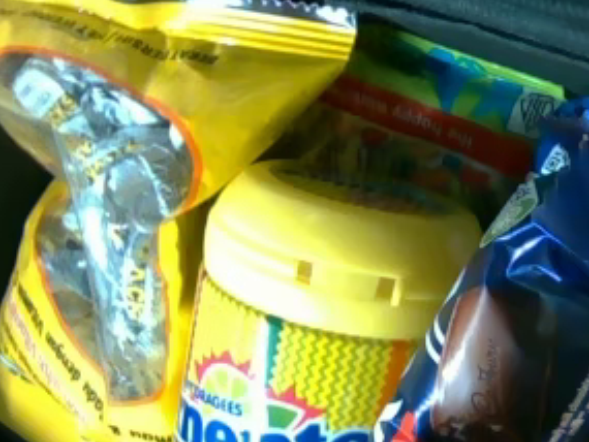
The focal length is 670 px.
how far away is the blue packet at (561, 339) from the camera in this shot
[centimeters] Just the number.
9.0
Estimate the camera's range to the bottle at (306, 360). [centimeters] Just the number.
11.5
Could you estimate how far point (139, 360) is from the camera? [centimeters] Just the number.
15.1
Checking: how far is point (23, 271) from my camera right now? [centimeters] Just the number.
19.6
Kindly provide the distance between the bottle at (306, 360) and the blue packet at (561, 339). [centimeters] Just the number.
4.4
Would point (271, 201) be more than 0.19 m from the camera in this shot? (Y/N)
N
